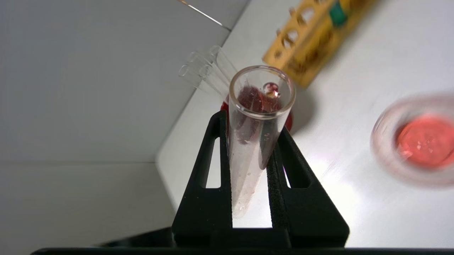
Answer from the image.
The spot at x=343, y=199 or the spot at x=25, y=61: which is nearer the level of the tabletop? spot at x=343, y=199
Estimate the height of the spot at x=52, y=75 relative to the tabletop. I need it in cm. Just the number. 26.8
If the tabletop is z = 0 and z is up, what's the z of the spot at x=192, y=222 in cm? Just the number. 28.7
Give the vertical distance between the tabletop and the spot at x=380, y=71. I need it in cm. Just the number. 0.0
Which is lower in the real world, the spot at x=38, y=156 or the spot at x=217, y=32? spot at x=217, y=32
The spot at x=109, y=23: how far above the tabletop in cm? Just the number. 21.8
